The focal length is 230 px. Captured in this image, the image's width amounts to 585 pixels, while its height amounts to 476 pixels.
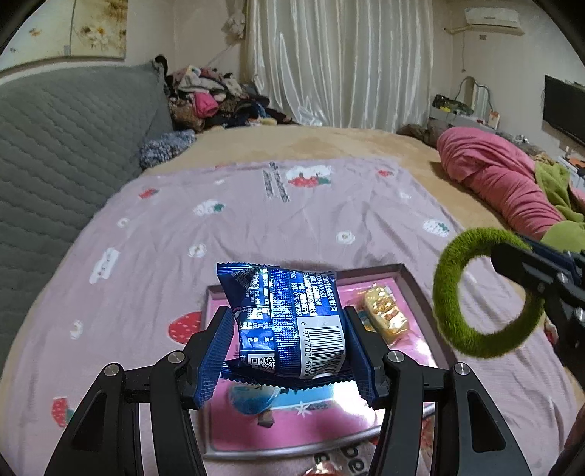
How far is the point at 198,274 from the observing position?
0.354 metres

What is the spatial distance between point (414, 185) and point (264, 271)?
0.676 meters

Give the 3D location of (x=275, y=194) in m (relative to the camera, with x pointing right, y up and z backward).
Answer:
(-0.041, 0.105, -0.561)

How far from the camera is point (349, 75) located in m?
1.988

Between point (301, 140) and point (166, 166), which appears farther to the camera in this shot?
point (301, 140)

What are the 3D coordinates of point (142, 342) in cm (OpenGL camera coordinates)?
(-20.7, -14.1, -24.9)

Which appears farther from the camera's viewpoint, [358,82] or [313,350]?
[358,82]

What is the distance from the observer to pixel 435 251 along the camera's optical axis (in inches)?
15.70

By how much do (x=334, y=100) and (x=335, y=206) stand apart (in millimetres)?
2136

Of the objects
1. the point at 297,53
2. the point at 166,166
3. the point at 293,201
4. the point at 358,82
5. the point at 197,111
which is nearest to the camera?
the point at 293,201

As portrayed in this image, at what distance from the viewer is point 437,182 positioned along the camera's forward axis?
71.2 cm

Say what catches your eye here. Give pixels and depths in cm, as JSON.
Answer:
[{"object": "lilac blanket", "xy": [254, 218], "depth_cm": 47.5}, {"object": "blue snack packet", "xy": [292, 324], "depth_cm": 9.8}]

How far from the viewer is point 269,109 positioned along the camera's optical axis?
71.06 inches

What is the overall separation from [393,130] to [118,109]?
2760 mm

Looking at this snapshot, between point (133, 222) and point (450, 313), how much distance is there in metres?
0.594

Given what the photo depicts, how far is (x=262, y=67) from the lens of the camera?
185.0 cm

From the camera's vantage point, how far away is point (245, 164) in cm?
72.4

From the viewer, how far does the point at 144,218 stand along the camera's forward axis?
0.477 meters
